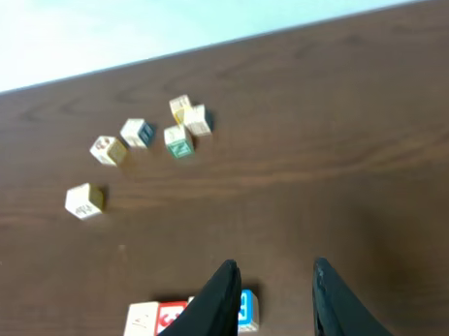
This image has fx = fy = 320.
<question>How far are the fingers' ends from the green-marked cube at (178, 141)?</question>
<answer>Around 35.7cm to the green-marked cube at (178, 141).</answer>
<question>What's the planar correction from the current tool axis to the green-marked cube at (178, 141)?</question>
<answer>Move 12.4cm left and 7.0cm down.</answer>
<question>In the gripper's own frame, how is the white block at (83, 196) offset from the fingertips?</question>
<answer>It's 23.7cm left, 12.4cm down and 27.3cm forward.</answer>
